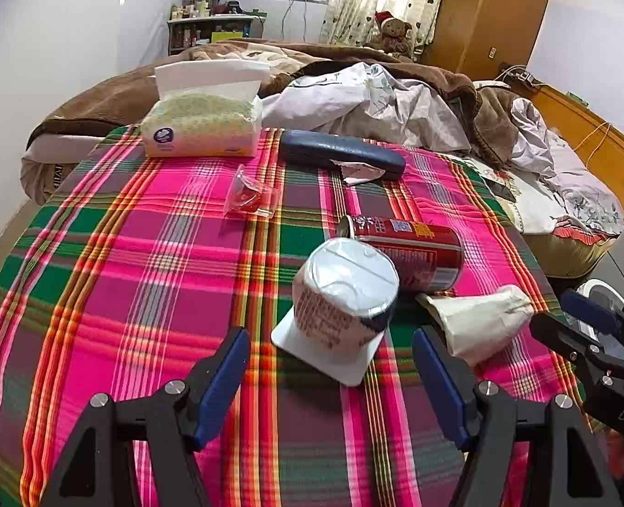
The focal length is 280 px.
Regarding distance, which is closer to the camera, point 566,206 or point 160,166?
point 160,166

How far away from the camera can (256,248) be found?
215mm

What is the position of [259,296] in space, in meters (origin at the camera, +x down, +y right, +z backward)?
(0.029, -0.035, -0.186)

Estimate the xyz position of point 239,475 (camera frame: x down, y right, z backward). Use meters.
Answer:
(0.112, -0.039, -0.108)

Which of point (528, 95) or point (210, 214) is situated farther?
point (528, 95)

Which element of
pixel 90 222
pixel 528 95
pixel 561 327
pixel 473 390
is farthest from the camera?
pixel 528 95

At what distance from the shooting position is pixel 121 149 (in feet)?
0.959

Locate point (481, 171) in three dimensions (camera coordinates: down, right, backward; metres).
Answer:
(-0.243, 0.493, -0.704)

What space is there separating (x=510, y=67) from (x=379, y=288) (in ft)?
6.931

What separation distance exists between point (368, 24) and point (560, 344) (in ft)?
8.674

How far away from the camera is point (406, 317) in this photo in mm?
191

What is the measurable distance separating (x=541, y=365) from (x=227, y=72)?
16.50 inches

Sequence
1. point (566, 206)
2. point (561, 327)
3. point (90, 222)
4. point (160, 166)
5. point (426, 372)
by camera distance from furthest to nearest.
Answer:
point (566, 206), point (160, 166), point (90, 222), point (561, 327), point (426, 372)

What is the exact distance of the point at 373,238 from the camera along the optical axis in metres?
0.171

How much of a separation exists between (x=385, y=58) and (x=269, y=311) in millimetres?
1428

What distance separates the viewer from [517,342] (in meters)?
0.184

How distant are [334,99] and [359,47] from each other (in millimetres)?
990

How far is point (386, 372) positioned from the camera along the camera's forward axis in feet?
0.528

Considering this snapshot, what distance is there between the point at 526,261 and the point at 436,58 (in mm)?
2279

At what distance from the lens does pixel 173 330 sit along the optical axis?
0.158m

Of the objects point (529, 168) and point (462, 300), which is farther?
point (529, 168)

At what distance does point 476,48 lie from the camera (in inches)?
50.71

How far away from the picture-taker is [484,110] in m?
0.716
